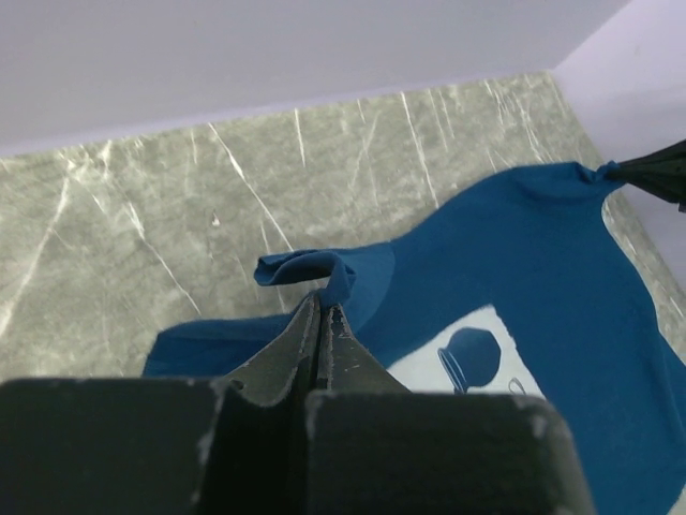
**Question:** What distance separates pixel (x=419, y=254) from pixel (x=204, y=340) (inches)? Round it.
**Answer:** 9

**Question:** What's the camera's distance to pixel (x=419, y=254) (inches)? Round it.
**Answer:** 17

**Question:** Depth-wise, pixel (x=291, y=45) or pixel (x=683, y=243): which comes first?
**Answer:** pixel (x=291, y=45)

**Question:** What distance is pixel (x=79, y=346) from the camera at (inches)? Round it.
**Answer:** 11

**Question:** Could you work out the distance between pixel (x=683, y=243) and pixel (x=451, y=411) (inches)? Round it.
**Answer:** 30

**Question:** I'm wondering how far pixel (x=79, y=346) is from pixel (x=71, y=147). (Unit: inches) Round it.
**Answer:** 6

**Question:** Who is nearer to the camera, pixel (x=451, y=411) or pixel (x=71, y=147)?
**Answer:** pixel (x=451, y=411)

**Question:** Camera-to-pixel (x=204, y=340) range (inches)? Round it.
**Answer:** 12

